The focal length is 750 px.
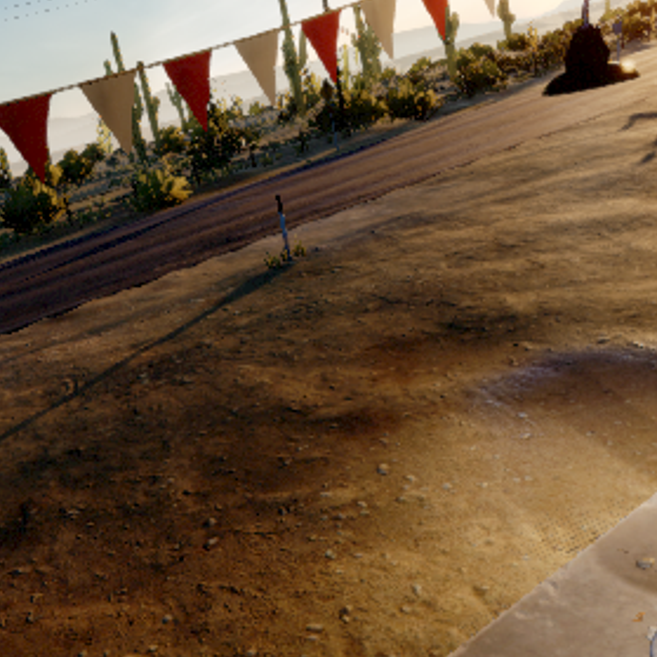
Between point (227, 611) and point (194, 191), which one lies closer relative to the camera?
point (227, 611)

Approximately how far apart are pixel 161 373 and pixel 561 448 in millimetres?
4610

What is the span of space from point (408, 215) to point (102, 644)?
11.0 meters

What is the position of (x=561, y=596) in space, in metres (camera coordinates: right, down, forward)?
(1.21, 1.44, 4.23)

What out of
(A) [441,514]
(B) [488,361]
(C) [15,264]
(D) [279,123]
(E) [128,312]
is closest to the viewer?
(A) [441,514]

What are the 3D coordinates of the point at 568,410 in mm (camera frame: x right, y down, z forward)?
(1944, 709, 6723)

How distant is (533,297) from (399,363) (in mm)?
2059

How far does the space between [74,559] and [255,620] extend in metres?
1.70

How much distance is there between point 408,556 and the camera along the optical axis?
199 inches

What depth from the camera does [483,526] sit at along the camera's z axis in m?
5.31

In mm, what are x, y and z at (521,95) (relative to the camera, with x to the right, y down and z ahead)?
(7519, -9400, 32983)

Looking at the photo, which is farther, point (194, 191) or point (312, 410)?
point (194, 191)

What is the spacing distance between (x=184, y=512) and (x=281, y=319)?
173 inches

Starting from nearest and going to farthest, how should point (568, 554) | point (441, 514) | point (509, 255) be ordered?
point (568, 554) < point (441, 514) < point (509, 255)

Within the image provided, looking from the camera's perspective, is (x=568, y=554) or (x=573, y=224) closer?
(x=568, y=554)

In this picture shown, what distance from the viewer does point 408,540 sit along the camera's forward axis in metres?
5.25

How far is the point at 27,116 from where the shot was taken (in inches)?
141

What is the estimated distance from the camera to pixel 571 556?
4.90 metres

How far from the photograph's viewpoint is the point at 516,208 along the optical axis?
1334 centimetres

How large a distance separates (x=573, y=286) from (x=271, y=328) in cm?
357

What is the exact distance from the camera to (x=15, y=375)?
9.48 m

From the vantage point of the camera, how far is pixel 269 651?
14.1 ft

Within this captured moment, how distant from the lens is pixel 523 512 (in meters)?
5.42
